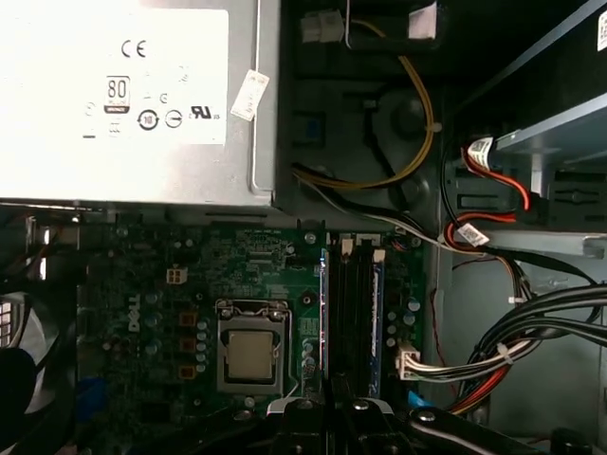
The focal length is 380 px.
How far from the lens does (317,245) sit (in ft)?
0.856

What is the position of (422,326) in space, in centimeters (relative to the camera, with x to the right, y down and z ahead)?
(8.6, 6.7, 26.6)

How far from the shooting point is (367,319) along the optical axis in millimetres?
248

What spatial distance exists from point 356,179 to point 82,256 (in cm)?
18.9

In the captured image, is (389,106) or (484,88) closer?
(484,88)

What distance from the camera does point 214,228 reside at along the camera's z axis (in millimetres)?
262

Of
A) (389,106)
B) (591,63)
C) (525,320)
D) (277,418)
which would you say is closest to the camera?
(277,418)

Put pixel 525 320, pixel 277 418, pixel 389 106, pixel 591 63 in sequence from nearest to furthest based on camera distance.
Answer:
pixel 277 418
pixel 591 63
pixel 525 320
pixel 389 106

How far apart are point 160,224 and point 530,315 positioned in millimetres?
237

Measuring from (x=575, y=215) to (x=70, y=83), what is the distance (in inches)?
12.01

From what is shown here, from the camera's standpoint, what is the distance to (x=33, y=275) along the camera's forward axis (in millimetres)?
213

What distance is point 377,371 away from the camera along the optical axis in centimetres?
23.8

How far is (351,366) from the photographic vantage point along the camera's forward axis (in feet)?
0.829

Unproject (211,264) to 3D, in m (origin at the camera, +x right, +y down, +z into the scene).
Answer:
(-0.063, 0.023, 0.262)

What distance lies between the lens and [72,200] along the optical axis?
4.79 inches

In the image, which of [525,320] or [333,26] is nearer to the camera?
[333,26]

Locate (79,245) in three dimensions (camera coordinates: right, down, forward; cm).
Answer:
(-14.1, 0.8, 23.6)

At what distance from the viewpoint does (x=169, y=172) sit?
0.391ft

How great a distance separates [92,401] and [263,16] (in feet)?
0.865

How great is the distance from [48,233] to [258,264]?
131 millimetres

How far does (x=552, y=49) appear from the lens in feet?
0.505

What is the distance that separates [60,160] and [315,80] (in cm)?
19.3

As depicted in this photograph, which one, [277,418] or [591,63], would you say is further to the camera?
[591,63]
